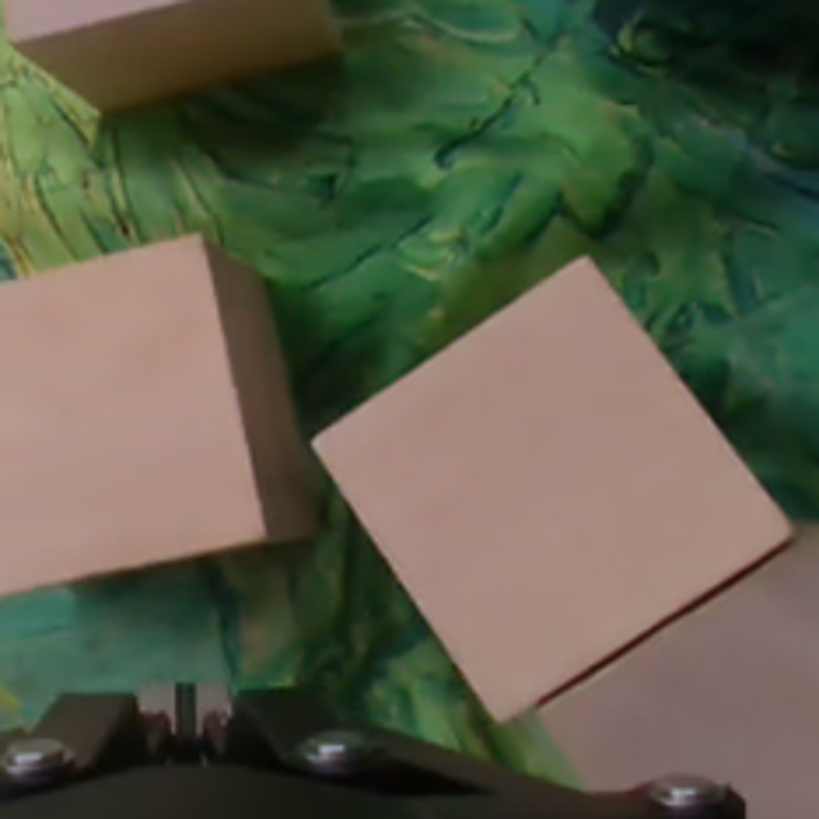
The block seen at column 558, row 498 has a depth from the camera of 27.4 cm.
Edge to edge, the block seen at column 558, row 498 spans 5.9 cm.
